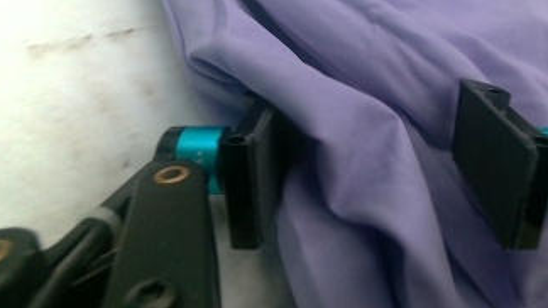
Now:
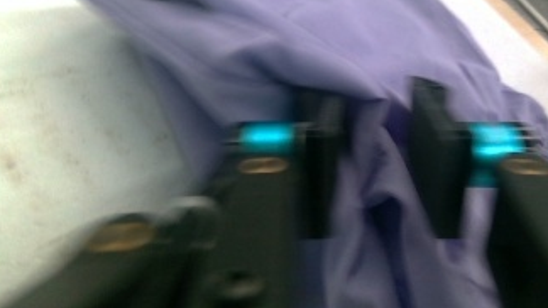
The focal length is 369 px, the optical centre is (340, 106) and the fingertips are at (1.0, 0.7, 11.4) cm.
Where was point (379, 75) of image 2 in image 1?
[480, 31]
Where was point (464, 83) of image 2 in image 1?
out of view
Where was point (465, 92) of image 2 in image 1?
out of view
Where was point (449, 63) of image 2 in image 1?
out of view
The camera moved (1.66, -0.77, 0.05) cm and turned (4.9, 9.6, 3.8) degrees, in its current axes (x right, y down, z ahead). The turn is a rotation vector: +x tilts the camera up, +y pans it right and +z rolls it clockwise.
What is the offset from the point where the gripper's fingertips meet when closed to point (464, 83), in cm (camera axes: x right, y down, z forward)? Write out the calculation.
Match in image 1: out of view, so can't triangulate
Depth ≈ 19.0 cm
Right of the camera = (x - centre x) · depth / focal length = (464 - 340) · 19.0 / 369 = 6.4 cm
Down from the camera = (y - centre y) · depth / focal length = (83 - 106) · 19.0 / 369 = -1.2 cm
From the fingertips = (right, down, depth) - fingertips = (6.4, -1.2, 19.0) - (1.0, 0.7, 11.4) = (5.4, -1.9, 7.6) cm
Would the fingertips close on that exact spot? no
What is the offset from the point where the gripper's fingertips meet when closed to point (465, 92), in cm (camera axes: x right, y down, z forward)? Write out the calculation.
Match in image 1: out of view, so can't triangulate
Depth ≈ 18.6 cm
Right of the camera = (x - centre x) · depth / focal length = (465 - 340) · 18.6 / 369 = 6.3 cm
Down from the camera = (y - centre y) · depth / focal length = (92 - 106) · 18.6 / 369 = -0.7 cm
From the fingertips = (right, down, depth) - fingertips = (6.3, -0.7, 18.6) - (1.0, 0.7, 11.4) = (5.3, -1.4, 7.2) cm
Would the fingertips close on that exact spot? no
